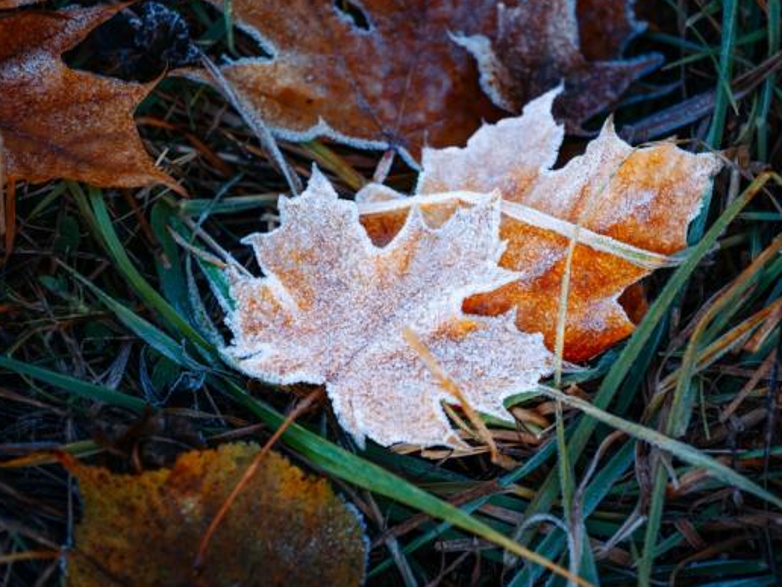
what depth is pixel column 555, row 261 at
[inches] 13 inches
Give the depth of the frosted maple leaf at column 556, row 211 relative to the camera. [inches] 13 inches
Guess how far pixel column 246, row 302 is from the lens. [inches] 12 inches
